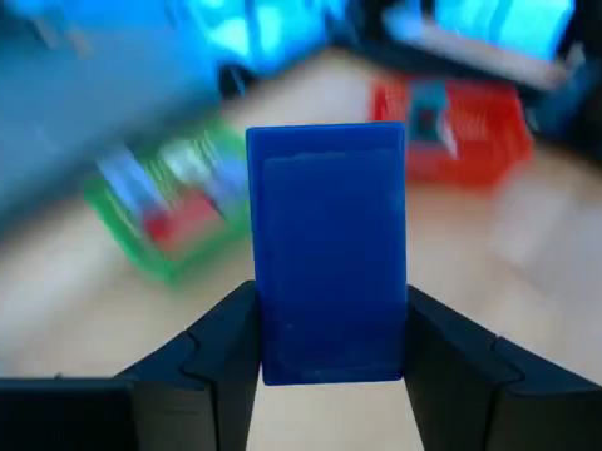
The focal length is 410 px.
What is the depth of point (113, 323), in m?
0.345
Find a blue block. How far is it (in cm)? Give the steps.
Pixel: (325, 168)
Endpoints: (324, 126), (334, 382)
Size in pixels = sqrt((334 - 324)^2 + (382 - 126)^2) = 256 px
Physical size ≈ 6.0 cm
Distance from the camera = focal length * physical size / size in pixels = 410 * 6.0 / 256 = 9.6 cm
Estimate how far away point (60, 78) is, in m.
2.228
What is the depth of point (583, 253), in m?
0.366
